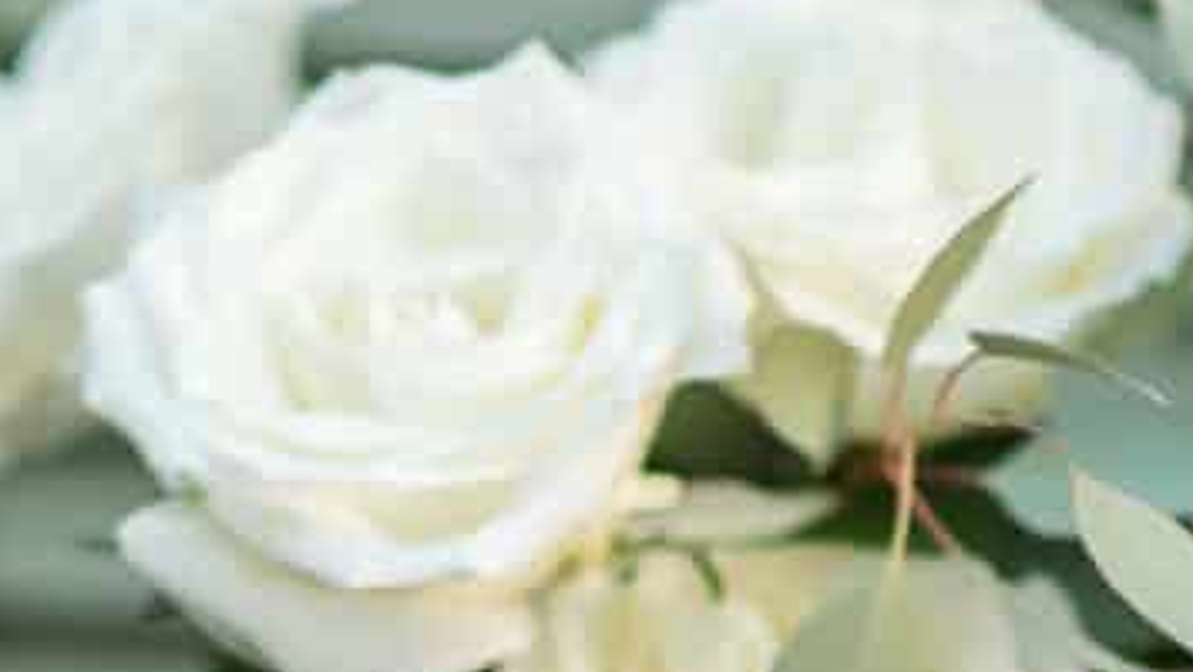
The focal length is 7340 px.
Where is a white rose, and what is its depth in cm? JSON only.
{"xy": [401, 374], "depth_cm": 97.4}
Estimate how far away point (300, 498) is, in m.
0.973
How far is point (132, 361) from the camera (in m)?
0.990
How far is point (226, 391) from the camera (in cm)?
97.6
